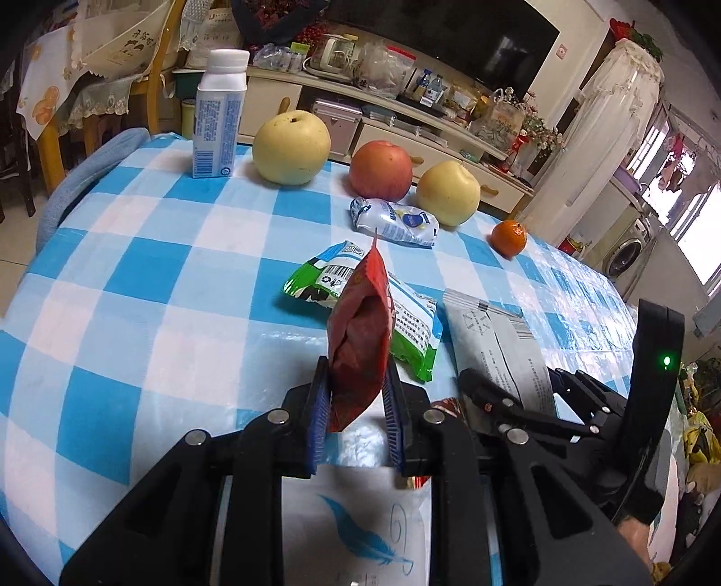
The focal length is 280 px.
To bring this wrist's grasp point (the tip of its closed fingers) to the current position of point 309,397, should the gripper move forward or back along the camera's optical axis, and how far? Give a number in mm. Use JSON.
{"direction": "back", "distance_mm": 41}

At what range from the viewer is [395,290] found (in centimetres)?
17.9

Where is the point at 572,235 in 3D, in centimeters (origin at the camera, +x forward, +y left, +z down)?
(156.9, -162.1, -44.5)

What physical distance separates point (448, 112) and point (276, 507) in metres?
1.596

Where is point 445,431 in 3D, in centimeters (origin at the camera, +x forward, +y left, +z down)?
(6.9, -2.6, 3.9)

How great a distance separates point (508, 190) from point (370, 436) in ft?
5.655

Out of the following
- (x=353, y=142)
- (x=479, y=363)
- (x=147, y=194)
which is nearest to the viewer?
(x=479, y=363)

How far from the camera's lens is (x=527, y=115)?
1214 mm

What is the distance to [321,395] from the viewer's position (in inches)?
3.75

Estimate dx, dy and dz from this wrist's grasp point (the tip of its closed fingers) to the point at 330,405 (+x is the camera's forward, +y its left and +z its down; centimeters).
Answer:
(-1.6, 1.1, 1.4)

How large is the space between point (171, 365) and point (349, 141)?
4.052 ft

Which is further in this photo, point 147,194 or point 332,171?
point 332,171

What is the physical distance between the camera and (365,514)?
0.094 m

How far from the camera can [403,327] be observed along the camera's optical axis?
170 mm

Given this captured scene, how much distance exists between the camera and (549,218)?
1422 millimetres

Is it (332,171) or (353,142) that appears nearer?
(332,171)

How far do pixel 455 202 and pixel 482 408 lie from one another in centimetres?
23.1

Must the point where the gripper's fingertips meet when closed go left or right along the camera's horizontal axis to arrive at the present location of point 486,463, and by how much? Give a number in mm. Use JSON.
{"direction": "right", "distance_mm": 37}

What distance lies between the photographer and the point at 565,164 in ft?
4.013

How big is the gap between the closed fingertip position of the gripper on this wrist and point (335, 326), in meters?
0.037

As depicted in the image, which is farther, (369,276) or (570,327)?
(570,327)

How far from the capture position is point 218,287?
0.554 ft

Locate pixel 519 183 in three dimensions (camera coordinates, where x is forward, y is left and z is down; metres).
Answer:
(1.389, -1.008, -0.686)

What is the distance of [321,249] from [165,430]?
0.176m

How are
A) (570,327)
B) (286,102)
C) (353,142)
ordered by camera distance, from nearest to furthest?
(570,327) < (286,102) < (353,142)

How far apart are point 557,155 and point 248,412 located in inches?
78.91

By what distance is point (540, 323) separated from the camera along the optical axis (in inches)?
10.96
